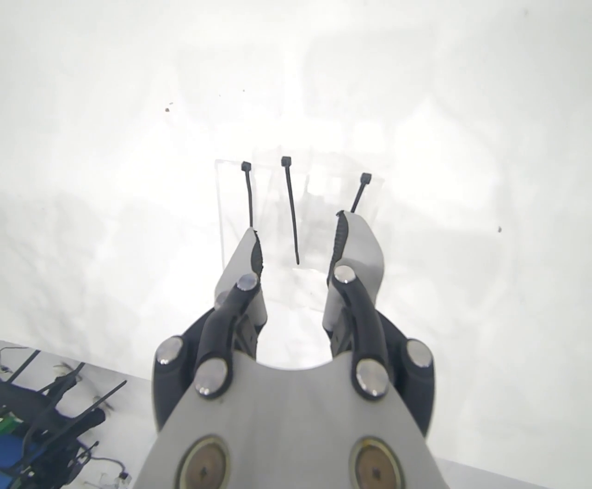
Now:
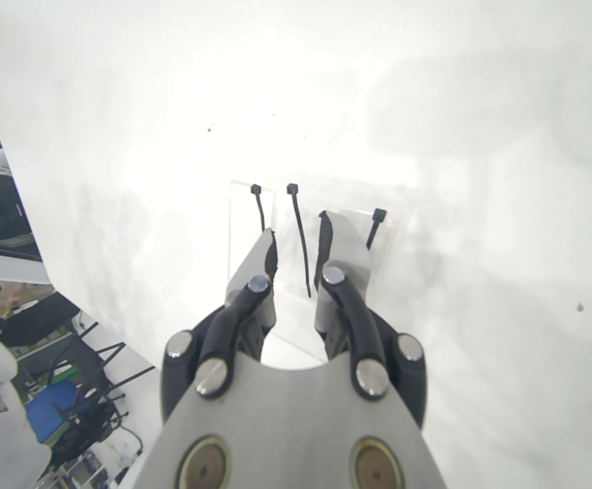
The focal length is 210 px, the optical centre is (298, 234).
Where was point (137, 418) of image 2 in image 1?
[111, 444]
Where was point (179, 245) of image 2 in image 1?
[148, 243]
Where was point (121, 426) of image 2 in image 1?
[92, 458]
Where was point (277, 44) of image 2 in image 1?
[240, 12]
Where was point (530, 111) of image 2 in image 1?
[465, 82]
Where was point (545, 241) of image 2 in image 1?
[477, 184]
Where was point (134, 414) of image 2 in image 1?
[106, 441]
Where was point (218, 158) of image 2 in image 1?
[184, 141]
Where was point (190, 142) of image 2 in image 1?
[145, 125]
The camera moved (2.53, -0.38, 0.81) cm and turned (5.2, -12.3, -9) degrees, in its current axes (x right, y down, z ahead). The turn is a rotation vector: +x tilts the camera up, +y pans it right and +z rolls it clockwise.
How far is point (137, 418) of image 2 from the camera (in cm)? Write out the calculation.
Match in image 1: (111, 444)
Lens distortion: too large to triangulate
Estimated depth ≈ 300.6 cm
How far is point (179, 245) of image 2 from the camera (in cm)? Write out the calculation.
Match in image 1: (148, 243)
Lens distortion: small
Corrected for the turn = (148, 243) rotated by (-5.2, 12.3, 9) degrees = (206, 242)
Parallax in x = 206 - 179 = 27 px
Pixels from centre = 206 - 298 = -92 px
Depth = (focal length × move right - pixels from centre × move ahead) / parallax = (210 × 2.53 - (-92) × 0.81) / 27 = (531.3 - (-74.52)) / 27 = 605.82 / 27 = 22.4 cm
